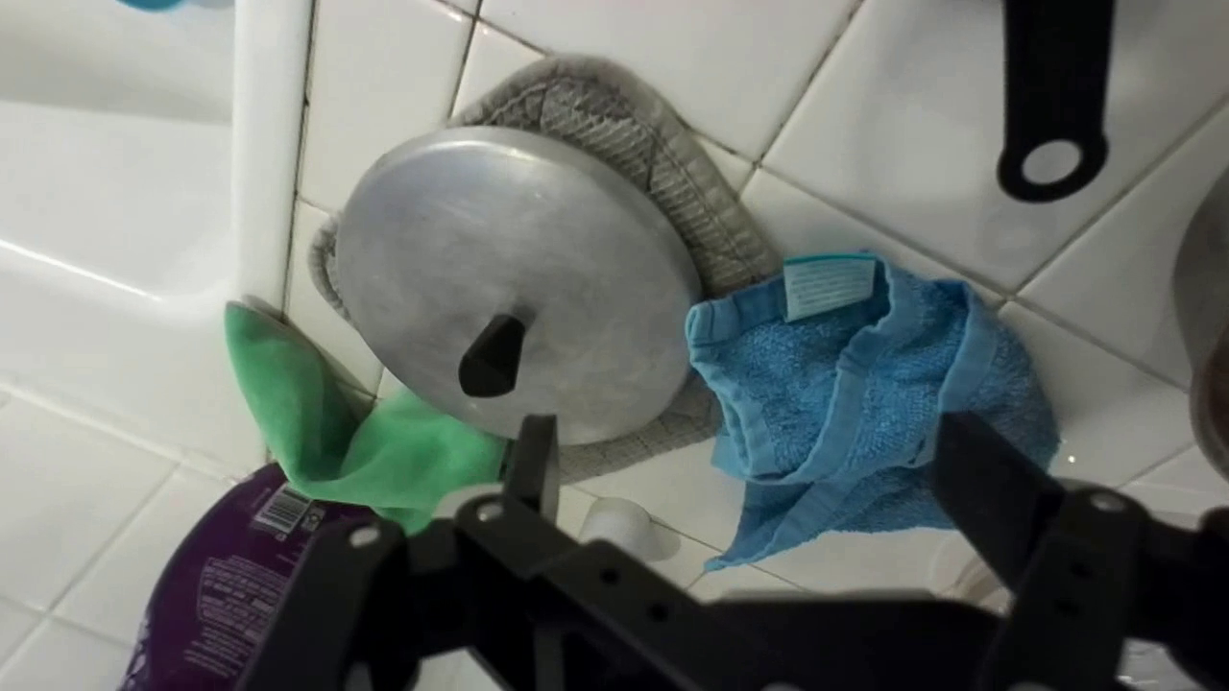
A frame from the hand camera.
**Question:** If you pull the green cloth near (x=390, y=462) toward the centre of the photo, on which side of it are you, right or left?
A) right
B) left
**Answer:** A) right

**Question:** If a hook dragged the blue cloth near (x=833, y=382) horizontally until it lined up with the picture's centre, would it move left or right?
A) left
B) right
**Answer:** A) left

